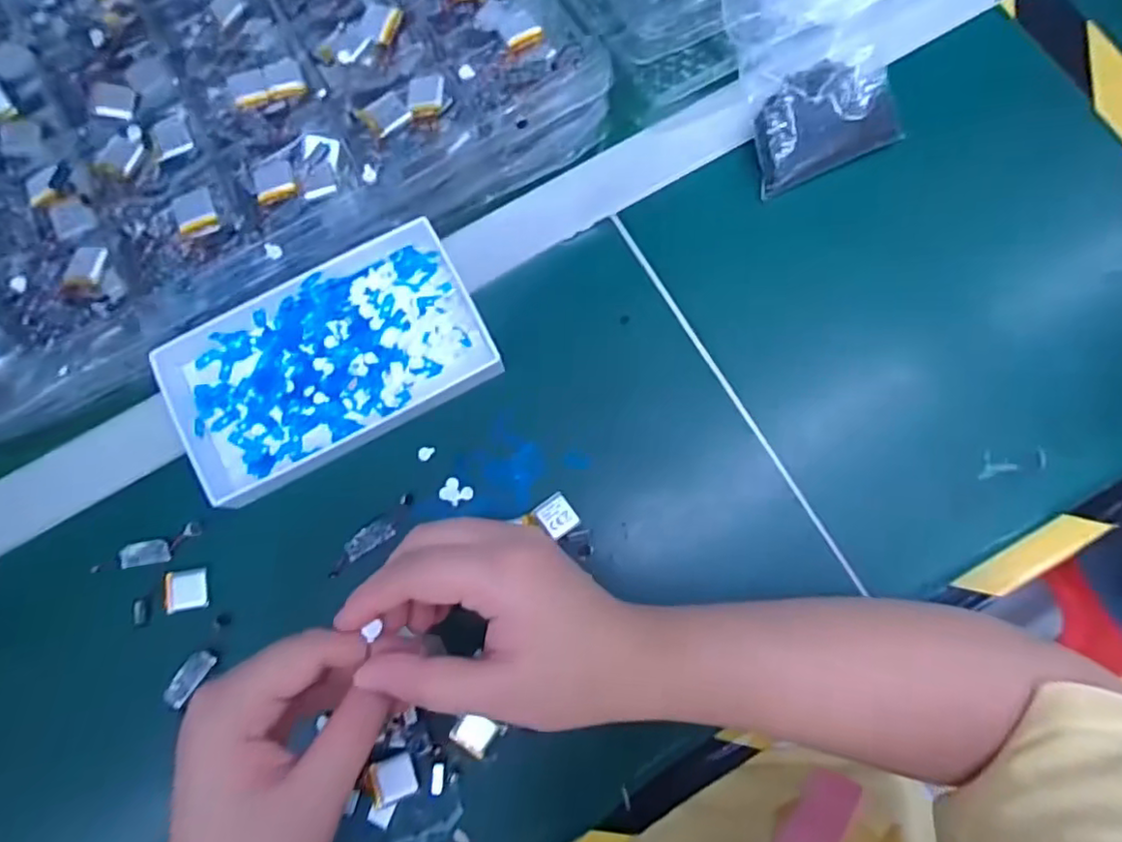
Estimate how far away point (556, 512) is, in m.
0.357
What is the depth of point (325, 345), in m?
0.359
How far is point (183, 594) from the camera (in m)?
0.354
